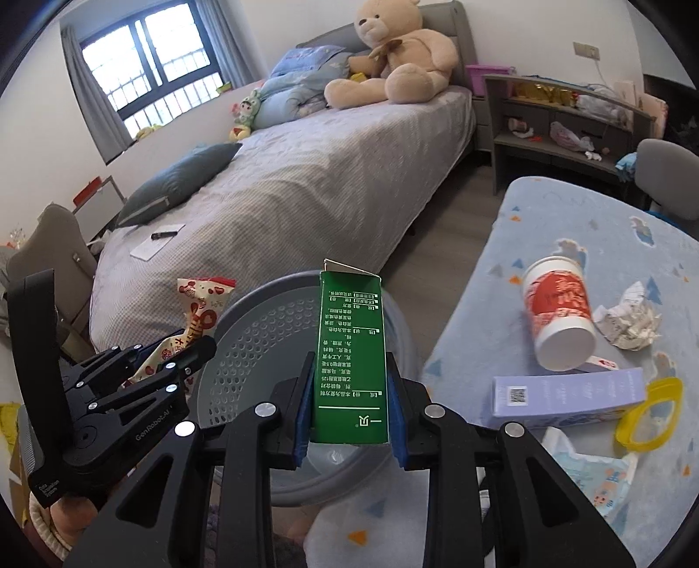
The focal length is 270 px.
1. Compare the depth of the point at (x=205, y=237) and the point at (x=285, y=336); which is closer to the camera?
the point at (x=285, y=336)
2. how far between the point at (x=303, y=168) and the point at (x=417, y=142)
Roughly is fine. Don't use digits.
forty-nine centimetres
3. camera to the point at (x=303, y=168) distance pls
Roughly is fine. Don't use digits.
fifty-six centimetres
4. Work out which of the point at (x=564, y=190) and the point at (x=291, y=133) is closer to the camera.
the point at (x=564, y=190)
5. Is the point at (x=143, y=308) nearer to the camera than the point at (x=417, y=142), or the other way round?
the point at (x=143, y=308)
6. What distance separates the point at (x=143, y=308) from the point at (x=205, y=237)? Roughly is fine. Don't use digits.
eighteen centimetres
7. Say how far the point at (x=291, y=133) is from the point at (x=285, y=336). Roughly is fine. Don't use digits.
ninety-one centimetres
